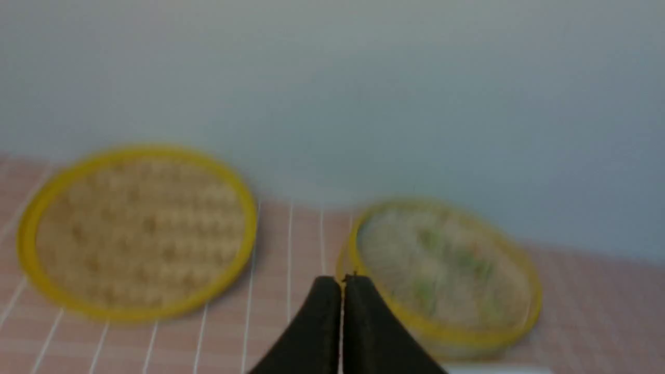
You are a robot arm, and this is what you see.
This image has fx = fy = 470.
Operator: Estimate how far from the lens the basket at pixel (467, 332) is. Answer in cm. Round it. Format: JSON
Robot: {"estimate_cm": 57}
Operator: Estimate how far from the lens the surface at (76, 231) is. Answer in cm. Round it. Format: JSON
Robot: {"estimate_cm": 55}
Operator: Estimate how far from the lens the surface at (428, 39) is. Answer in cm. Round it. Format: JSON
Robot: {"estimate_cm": 53}
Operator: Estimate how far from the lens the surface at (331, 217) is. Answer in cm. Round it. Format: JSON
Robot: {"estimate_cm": 76}
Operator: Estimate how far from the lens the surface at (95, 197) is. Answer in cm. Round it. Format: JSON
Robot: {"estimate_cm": 58}
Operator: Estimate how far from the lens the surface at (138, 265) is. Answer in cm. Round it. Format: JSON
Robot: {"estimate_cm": 56}
